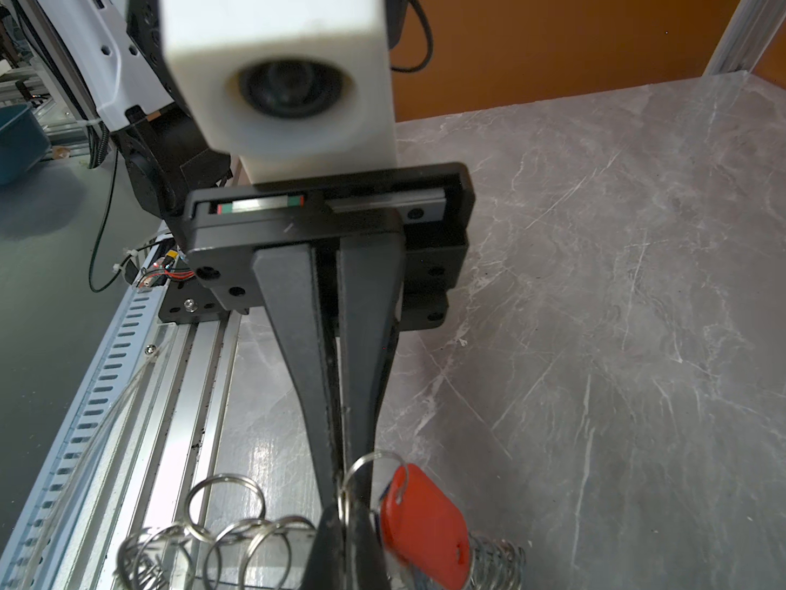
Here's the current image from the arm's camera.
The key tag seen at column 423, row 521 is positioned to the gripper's right.
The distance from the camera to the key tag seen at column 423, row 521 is 3.9 in.
